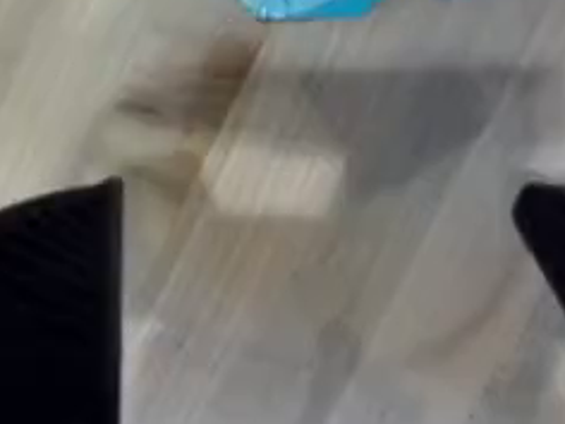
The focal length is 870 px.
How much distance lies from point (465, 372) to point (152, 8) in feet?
0.63

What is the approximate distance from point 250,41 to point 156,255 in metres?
0.10

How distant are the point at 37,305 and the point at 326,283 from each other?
0.23m

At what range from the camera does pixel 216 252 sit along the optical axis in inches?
14.37

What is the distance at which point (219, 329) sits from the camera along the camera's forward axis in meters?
0.37

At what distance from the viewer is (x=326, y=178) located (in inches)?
14.24

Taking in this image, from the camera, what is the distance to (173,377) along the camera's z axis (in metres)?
0.37

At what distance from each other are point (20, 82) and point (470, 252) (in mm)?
198

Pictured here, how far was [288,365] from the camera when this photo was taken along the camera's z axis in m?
0.37

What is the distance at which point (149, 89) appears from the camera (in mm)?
363

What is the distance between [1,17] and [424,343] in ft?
0.73

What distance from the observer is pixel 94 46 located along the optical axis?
0.36m

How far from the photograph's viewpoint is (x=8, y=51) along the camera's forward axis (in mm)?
365

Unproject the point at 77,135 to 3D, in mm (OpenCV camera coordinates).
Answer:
(-88, -33, 366)

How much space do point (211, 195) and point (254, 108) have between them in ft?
0.13

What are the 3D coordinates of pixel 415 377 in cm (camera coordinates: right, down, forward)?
(5.0, 6.4, 36.4)

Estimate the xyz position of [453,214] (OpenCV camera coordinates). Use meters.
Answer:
(0.065, 0.000, 0.360)

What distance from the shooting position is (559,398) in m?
0.36
